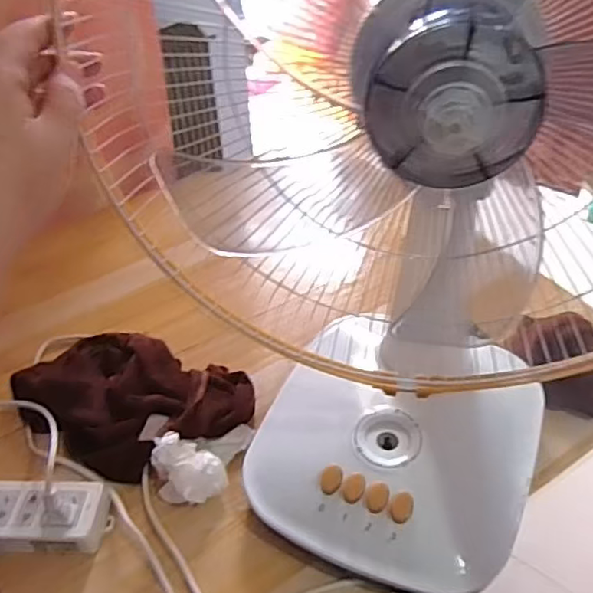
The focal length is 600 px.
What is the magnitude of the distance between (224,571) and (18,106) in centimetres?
41.1

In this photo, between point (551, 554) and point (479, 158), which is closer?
point (479, 158)

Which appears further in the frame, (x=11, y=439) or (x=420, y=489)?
(x=11, y=439)

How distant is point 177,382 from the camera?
0.61m

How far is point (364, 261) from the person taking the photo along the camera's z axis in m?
0.73

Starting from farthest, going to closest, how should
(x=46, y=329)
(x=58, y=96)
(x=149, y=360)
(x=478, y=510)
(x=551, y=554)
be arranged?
1. (x=551, y=554)
2. (x=46, y=329)
3. (x=149, y=360)
4. (x=478, y=510)
5. (x=58, y=96)

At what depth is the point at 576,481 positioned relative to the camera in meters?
1.12

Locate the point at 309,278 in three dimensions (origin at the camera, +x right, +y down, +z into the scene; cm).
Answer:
(1.7, -2.2, 74.9)

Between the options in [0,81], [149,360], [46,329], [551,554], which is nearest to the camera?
[0,81]

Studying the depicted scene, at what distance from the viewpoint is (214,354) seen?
0.71 metres

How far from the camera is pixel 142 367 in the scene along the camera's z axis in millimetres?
614

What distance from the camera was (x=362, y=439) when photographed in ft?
1.77

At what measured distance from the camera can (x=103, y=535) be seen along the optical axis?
543 millimetres

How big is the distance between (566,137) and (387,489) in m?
0.31

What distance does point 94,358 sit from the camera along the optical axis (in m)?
0.67

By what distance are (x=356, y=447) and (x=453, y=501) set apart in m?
0.09

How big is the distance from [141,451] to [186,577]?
0.13 m

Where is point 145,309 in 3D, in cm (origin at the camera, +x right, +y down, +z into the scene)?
(-19.6, 1.7, 78.1)

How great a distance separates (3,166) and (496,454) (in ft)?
1.47

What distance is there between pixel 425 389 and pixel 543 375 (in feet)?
0.28

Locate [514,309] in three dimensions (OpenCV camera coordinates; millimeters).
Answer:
(269, 16, 743)

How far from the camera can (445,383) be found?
1.482 ft

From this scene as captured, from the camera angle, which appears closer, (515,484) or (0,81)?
(0,81)
